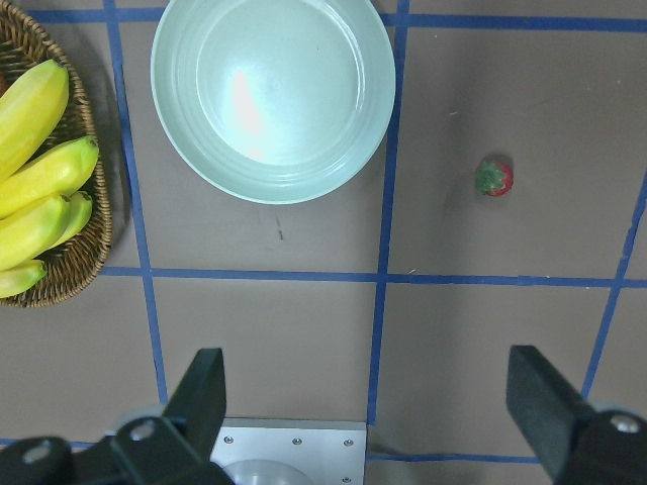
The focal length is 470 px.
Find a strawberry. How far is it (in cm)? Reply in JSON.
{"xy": [495, 177], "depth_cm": 40.6}
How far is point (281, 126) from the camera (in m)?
0.411
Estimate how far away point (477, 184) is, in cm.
42.4
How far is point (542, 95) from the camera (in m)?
0.406
